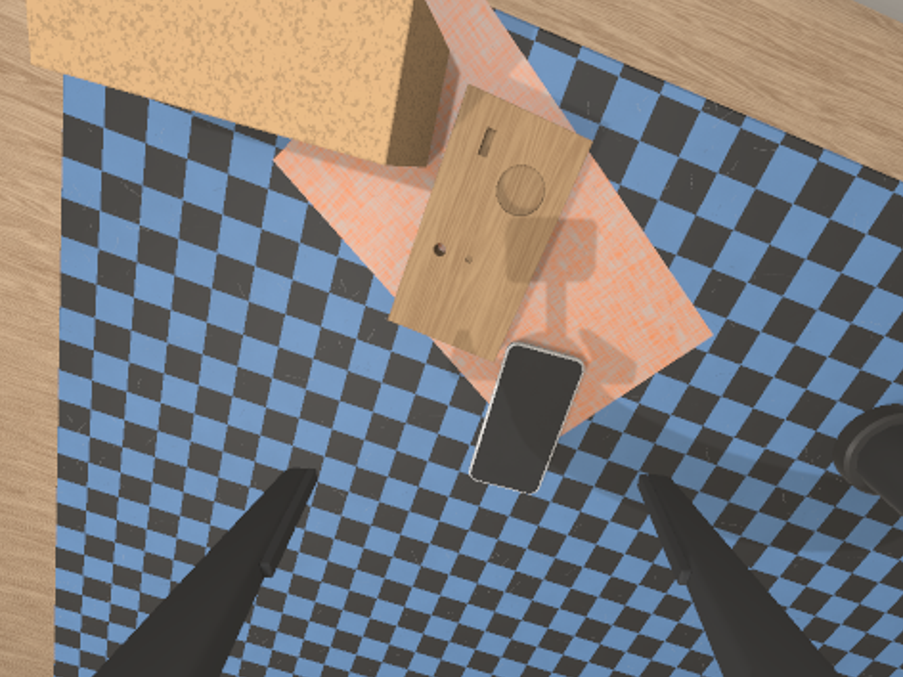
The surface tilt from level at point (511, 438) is 0°.
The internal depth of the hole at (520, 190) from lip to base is 1 cm.
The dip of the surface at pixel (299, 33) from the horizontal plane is 0°.
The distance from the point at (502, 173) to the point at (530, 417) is 22 cm.
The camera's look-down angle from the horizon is 71°.
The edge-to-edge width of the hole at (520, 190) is 4 cm.
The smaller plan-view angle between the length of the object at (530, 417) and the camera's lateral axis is 76°.
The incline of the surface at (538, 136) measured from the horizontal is 0°.
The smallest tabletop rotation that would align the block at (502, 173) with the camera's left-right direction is 69°.
